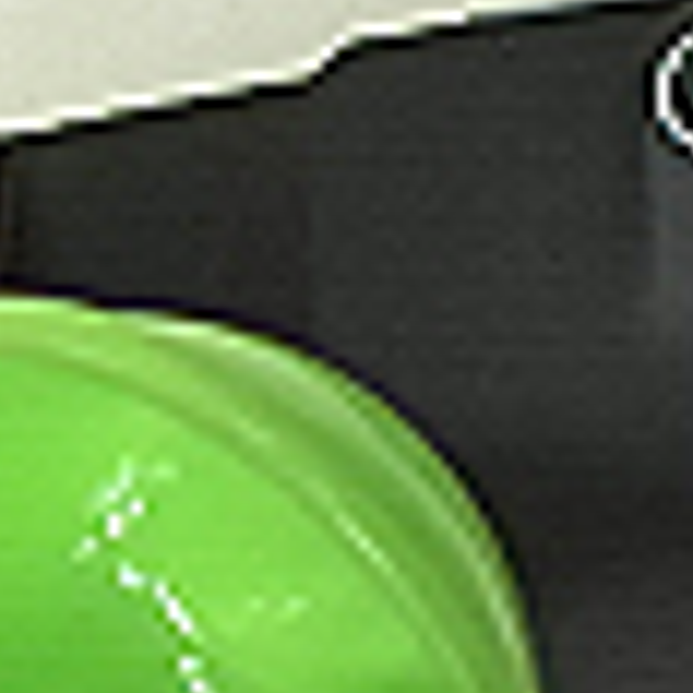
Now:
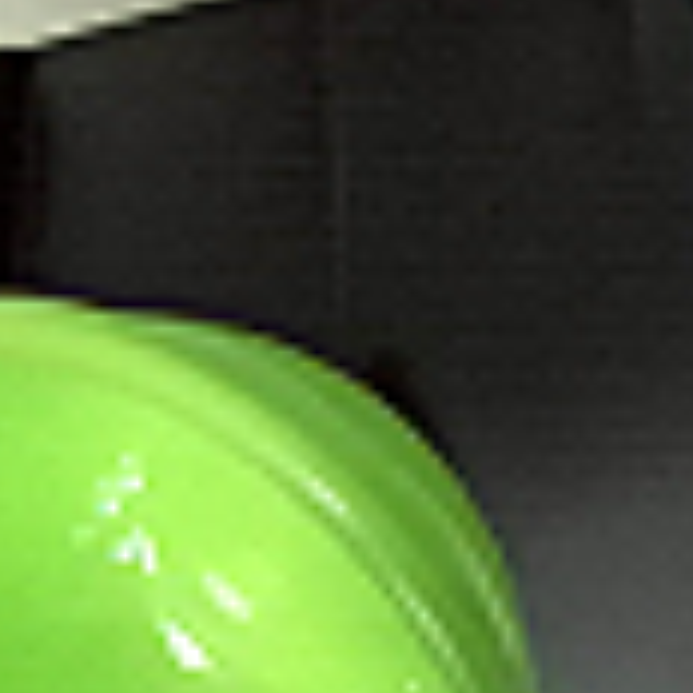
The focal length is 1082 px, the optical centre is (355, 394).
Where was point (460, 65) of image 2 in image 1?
[432, 181]
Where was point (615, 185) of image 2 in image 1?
[580, 304]
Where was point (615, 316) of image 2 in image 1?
[577, 432]
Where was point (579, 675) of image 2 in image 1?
out of view
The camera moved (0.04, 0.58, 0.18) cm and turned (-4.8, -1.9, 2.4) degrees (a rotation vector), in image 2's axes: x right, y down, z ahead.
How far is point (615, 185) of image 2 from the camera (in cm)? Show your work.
In image 1: (580, 304)
Lens distortion: small
Without the rotation = (580, 304) rotated by (4.8, 1.9, -2.4) degrees = (614, 201)
Shift in y = 201 - 185 = 16 px
Pixels from centre = 201 - 394 = -193 px
Depth = (focal length * move down - pixels from centre * move ahead) / shift = (1082 * 0.58 - (-193) * 0.18) / 16 = (627.56 - (-34.74)) / 16 = 662.3 / 16 = 41.4 cm
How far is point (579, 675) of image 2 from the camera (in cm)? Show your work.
In image 1: out of view, so can't triangulate
Depth: about 39.6 cm
